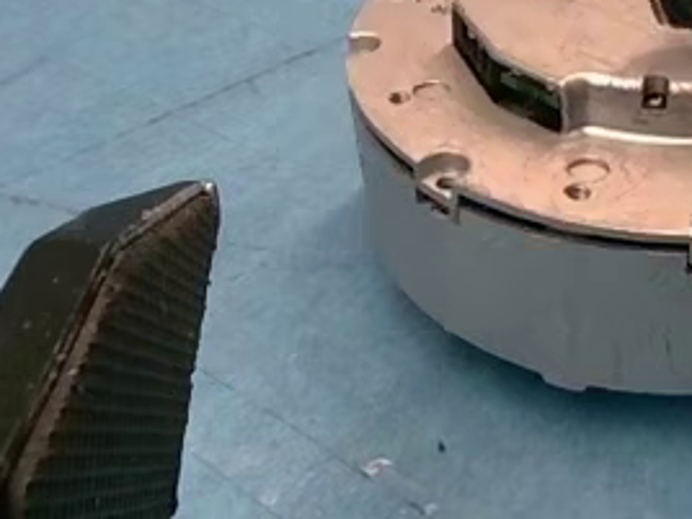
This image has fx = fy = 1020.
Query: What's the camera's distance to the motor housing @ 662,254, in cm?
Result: Roughly 11.5 centimeters.
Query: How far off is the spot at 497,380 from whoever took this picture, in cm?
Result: About 15.0 centimeters from the camera.
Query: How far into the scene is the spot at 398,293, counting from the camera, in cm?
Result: That's 16.8 centimeters.
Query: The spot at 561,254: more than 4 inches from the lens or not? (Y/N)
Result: Y
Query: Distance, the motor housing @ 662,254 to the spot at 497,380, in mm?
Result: It's about 42 millimeters.
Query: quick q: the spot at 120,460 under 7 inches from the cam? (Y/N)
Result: Y
